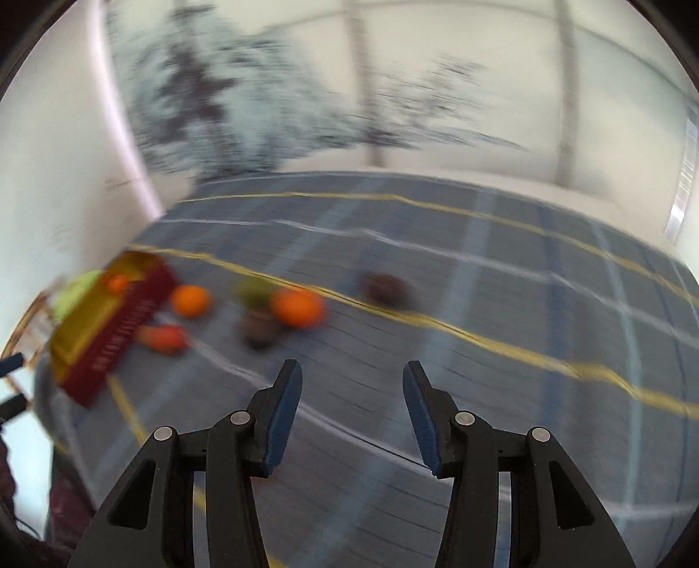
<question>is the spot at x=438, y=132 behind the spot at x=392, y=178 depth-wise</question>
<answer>yes</answer>
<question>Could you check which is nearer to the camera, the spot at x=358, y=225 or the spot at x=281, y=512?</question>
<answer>spot at x=281, y=512</answer>
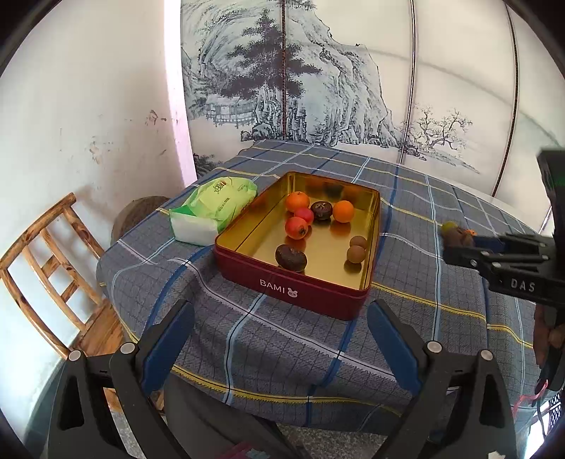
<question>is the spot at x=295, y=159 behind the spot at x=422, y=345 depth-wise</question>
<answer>yes</answer>
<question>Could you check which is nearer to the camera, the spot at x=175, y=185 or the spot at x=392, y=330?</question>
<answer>spot at x=392, y=330</answer>
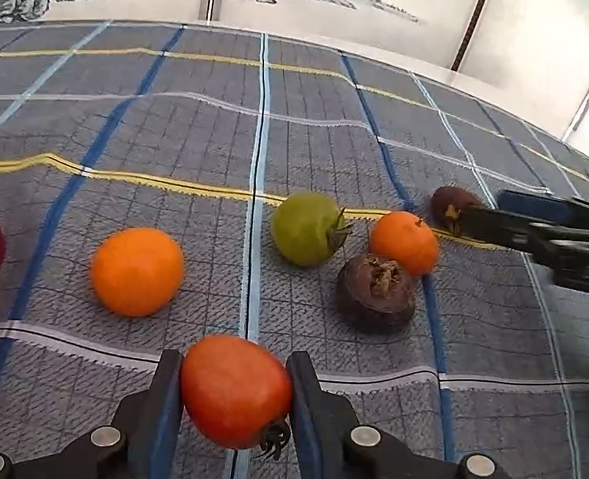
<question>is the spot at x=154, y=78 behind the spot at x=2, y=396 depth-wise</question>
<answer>yes</answer>
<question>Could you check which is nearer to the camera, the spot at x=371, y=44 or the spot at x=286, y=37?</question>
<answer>spot at x=286, y=37</answer>
